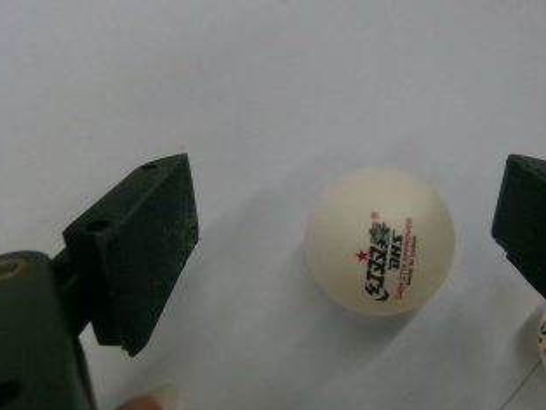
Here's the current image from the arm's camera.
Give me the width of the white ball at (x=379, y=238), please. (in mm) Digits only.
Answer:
36
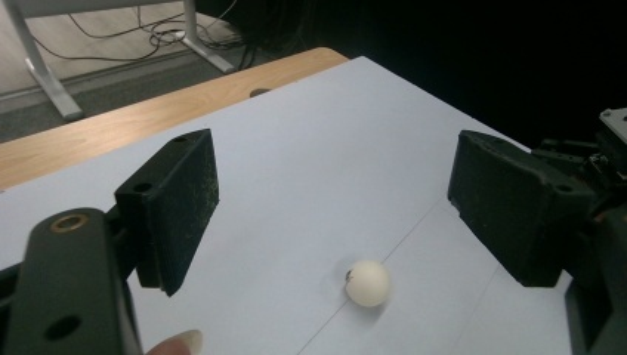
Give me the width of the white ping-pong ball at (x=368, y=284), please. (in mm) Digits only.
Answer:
36
